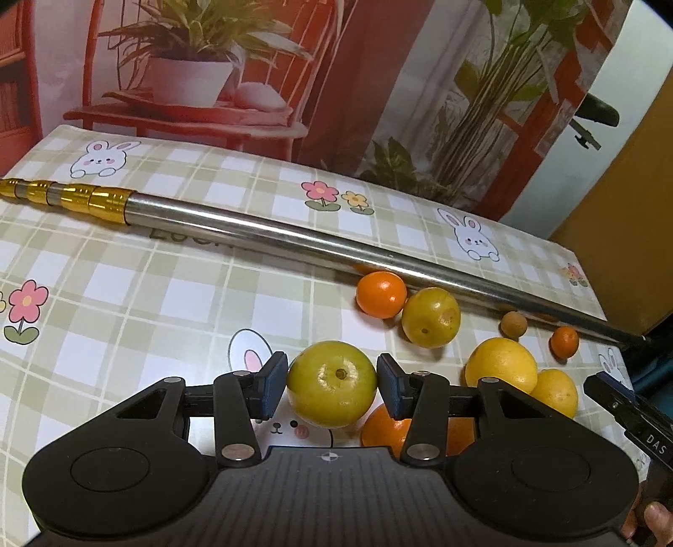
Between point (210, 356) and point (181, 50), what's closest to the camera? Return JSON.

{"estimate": "point (210, 356)"}

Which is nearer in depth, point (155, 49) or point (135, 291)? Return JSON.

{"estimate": "point (135, 291)"}

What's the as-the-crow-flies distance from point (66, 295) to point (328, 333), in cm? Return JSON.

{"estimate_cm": 19.3}

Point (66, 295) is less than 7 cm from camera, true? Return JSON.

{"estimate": false}

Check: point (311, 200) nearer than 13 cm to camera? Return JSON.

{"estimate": false}

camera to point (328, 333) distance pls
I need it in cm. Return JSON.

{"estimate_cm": 21.5}

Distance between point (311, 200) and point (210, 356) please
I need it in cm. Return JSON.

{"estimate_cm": 18.4}

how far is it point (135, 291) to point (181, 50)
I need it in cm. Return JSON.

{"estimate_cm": 37.7}

